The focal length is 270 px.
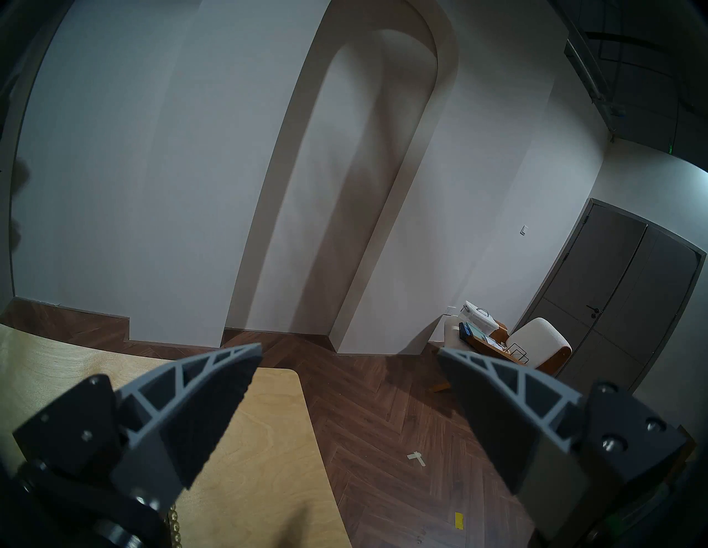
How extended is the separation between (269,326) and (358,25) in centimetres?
184.0

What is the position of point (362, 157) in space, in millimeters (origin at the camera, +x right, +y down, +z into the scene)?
(75, -684, 1550)

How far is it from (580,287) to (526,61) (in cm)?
222.5

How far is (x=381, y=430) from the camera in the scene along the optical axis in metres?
1.386

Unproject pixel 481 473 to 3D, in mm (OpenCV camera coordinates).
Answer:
(734, 1123, 1325)

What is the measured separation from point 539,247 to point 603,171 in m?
1.301

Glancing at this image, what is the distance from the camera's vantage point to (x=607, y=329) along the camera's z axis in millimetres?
2142

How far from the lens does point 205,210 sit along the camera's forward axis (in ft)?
3.866

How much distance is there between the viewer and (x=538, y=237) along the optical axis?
2.547 m

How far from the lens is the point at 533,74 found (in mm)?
1513

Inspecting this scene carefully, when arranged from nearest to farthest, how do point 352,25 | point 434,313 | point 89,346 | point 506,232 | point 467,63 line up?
1. point 89,346
2. point 352,25
3. point 467,63
4. point 434,313
5. point 506,232

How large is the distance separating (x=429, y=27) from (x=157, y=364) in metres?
1.953

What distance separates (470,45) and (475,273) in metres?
1.746

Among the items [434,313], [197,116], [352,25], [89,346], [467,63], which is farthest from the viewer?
[434,313]

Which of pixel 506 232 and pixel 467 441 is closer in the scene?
pixel 467 441

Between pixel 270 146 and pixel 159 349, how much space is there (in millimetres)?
1186

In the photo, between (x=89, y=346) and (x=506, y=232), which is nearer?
(x=89, y=346)

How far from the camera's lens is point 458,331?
1.872 metres

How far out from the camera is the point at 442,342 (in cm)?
239.0

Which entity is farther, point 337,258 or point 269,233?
point 337,258

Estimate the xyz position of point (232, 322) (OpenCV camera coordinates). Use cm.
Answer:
(-74.8, 31.3, 166.5)

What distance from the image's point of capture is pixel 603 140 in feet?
7.915

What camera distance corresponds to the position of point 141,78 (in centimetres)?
94.2
